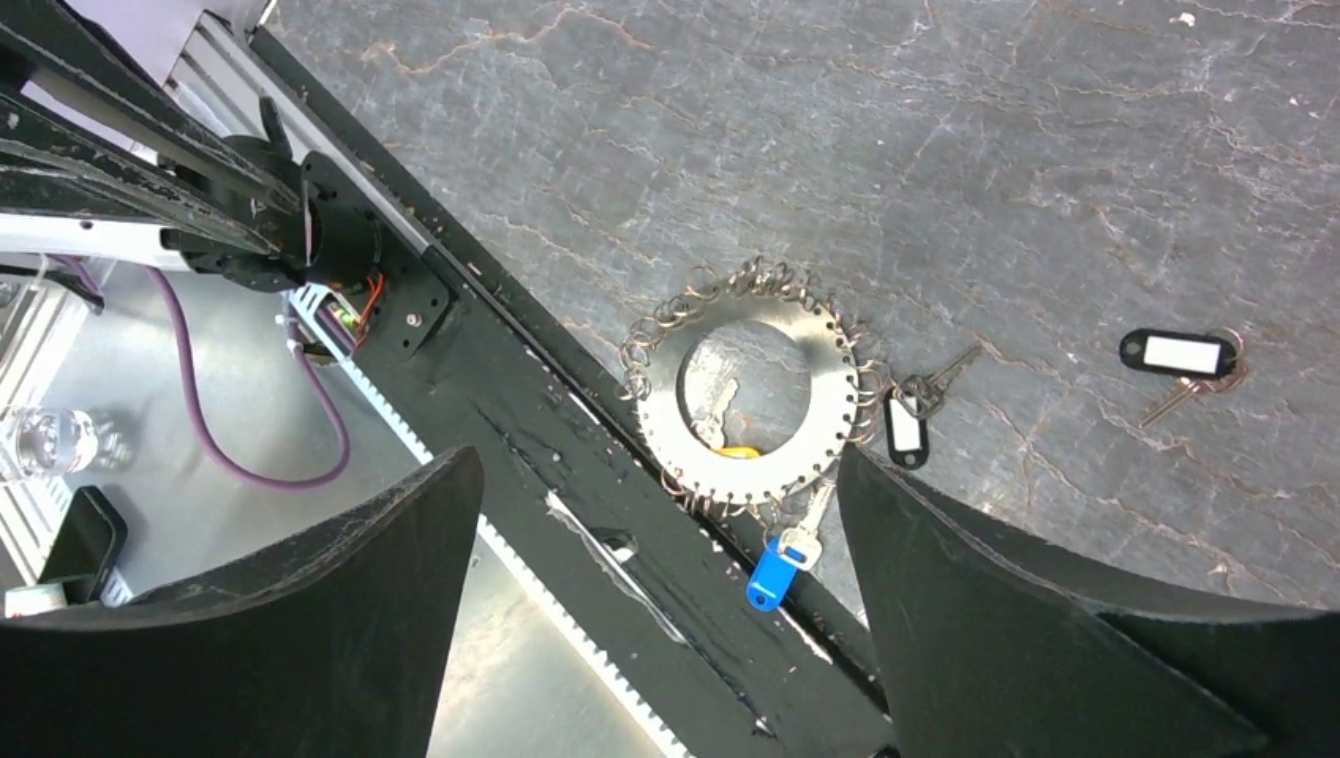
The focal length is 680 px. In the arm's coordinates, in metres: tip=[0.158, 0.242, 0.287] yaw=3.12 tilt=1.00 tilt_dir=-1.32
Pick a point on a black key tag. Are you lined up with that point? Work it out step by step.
Black key tag: pixel (1198, 356)
Spot straight below the gripper: (842, 433)
Gap right in the image ≈ 0.175 m
Gap up in the image ≈ 0.038 m
Image right, in the arm's axes = (cos(yaw), sin(yaw)) = (cos(3.12), sin(3.12)) = (-1.000, 0.022)
Image up, in the arm's axes = (-sin(yaw), cos(yaw)) = (-0.022, -1.000)
Move = gap right × image right + gap up × image up = 0.175 × (-1.000, 0.022) + 0.038 × (-0.022, -1.000) = (-0.176, -0.034) m
Goal = tip + move = (0.158, 0.242) + (-0.176, -0.034) = (-0.018, 0.208) m
Length of the move = √((-0.176)² + (-0.034)²) = 0.179 m
Lined up (within 0.02 m)? 0.179 ≥ 0.02, so no
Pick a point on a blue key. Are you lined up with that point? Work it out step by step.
Blue key: pixel (775, 572)
Spot straight below the gripper: (842, 433)
Gap right in the image ≈ -0.042 m
Gap up in the image ≈ -0.084 m
Image right, in the arm's axes = (cos(yaw), sin(yaw)) = (cos(3.12), sin(3.12)) = (-1.000, 0.022)
Image up, in the arm's axes = (-sin(yaw), cos(yaw)) = (-0.022, -1.000)
Move = gap right × image right + gap up × image up = -0.042 × (-1.000, 0.022) + (-0.084) × (-0.022, -1.000) = (0.044, 0.083) m
Goal = tip + move = (0.158, 0.242) + (0.044, 0.083) = (0.202, 0.325) m
Length of the move = √(0.044² + 0.083²) = 0.094 m
Lined up (within 0.02 m)? 0.094 ≥ 0.02, so no
